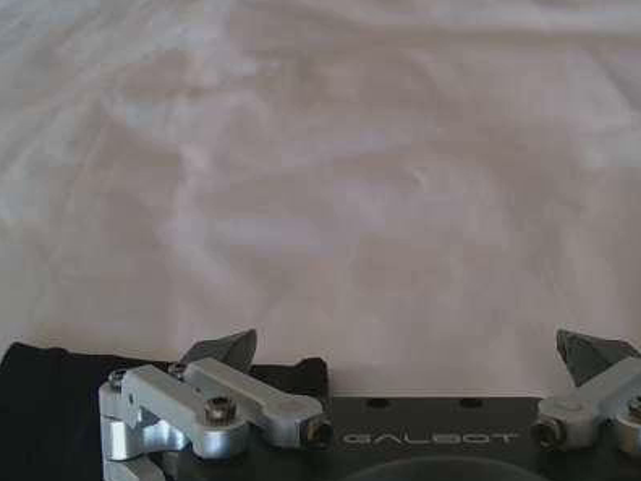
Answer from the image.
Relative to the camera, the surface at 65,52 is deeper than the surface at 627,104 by 0.375 m.
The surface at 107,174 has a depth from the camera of 0.433 m.
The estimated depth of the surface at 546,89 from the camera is 0.326 m.
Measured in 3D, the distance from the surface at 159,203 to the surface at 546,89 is 0.232 m.
